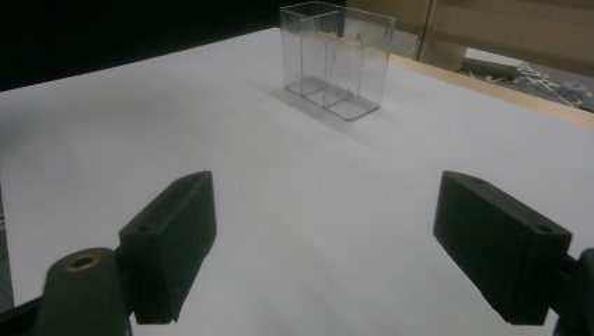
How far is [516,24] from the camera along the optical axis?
1.309m

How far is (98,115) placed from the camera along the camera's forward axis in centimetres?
36.6

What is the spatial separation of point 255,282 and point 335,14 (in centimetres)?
31.1

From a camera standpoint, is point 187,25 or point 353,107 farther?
point 187,25

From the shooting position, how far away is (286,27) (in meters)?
0.359

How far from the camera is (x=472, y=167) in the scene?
284 mm

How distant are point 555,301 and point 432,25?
1725 millimetres

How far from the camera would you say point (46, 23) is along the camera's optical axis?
0.492 meters

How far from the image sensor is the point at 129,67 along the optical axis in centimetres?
47.8

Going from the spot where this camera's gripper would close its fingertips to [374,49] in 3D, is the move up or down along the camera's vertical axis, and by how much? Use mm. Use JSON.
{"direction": "up", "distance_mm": 132}

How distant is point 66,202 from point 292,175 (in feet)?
0.636

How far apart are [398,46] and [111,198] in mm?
1770

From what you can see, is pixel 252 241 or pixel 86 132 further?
pixel 86 132

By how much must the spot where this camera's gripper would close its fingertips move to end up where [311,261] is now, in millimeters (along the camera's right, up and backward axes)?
(2, -56, -98)

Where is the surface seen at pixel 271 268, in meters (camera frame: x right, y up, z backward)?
(-0.017, -0.067, -0.206)

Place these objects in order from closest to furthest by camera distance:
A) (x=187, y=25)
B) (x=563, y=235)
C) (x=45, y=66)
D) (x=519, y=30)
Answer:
(x=563, y=235)
(x=45, y=66)
(x=187, y=25)
(x=519, y=30)

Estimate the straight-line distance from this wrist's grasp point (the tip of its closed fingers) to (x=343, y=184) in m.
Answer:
0.161

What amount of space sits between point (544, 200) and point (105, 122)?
446 millimetres

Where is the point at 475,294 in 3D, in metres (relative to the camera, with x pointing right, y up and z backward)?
(0.113, -0.079, -0.189)

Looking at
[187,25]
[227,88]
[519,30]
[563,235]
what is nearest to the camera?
[563,235]

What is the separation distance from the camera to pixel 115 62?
1.915 feet

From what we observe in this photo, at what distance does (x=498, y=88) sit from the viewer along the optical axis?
0.451 m

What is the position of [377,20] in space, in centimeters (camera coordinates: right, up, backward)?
(8.9, 16.2, -32.9)

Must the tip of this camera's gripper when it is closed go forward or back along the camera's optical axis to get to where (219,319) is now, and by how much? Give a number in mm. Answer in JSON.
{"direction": "forward", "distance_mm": 68}

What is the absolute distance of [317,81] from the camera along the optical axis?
1.178 ft

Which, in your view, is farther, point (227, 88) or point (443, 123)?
point (227, 88)

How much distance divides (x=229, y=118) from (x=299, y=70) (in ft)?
0.344
